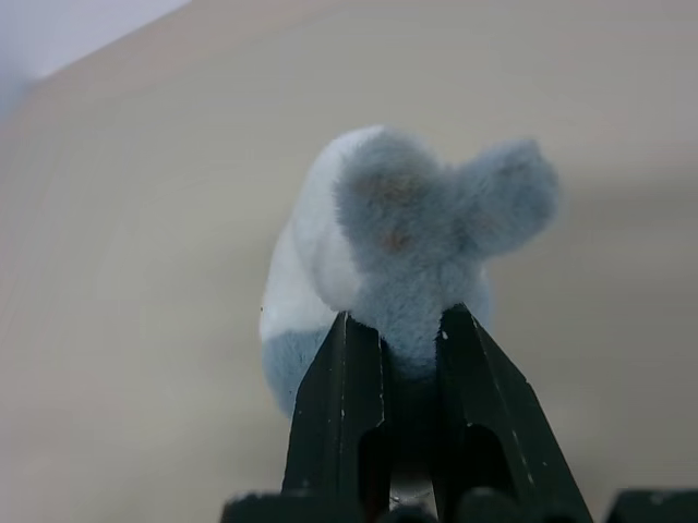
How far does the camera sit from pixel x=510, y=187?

Roughly 6.7 centimetres from the viewpoint.

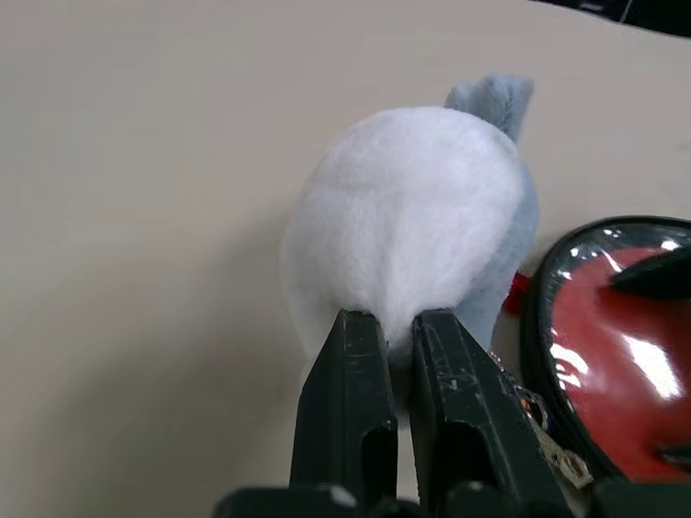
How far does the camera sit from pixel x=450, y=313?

Roughly 8.4 centimetres from the viewpoint.

